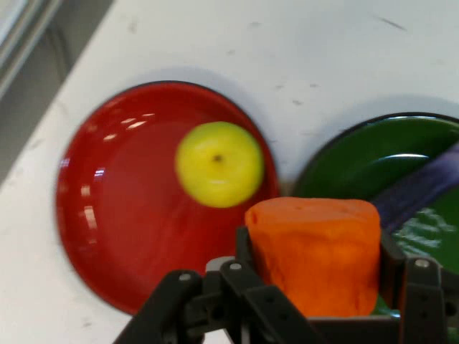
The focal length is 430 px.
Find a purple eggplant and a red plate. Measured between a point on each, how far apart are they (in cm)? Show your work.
Purple eggplant: at (424, 188), depth ≈ 37.1 cm
Red plate: at (122, 230), depth ≈ 47.2 cm
Gap in the image plane ≈ 28.6 cm
Depth gap = 47.2 − 37.1 = 10.1 cm
Straight-line distance = √(gap in the image plane² + depth gap²) = √(28.6² + 10.1²) = 30.3 cm
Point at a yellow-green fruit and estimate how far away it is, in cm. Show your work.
Position in the image: (219, 164)
Opposite edges: (176, 165), (263, 165)
Size in pixels = 263 − 176 = 87 px
Actual size ≈ 8.5 cm
Distance from the camera = focal length × actual size / size in pixels = 430 × 8.5 / 87 = 42.0 cm
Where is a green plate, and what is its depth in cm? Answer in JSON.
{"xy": [359, 165], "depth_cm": 42.4}
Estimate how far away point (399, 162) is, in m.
0.418
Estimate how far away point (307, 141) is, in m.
0.446
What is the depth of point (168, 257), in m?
0.455
